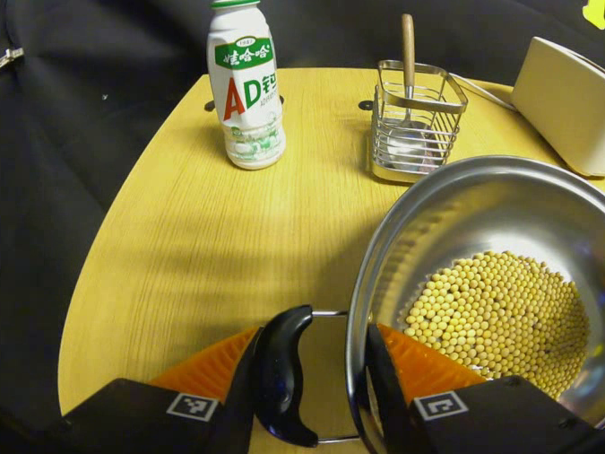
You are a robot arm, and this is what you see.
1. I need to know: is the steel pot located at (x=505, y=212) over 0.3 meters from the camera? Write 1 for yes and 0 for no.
0
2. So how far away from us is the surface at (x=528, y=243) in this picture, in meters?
about 0.194 meters
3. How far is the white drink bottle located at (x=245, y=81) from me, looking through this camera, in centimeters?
about 19.4 centimeters
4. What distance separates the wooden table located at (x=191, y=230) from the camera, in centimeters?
about 23.1 centimeters
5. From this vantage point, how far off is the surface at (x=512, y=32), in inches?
about 14.7 inches
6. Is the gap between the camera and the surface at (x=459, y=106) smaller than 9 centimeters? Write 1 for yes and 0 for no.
0
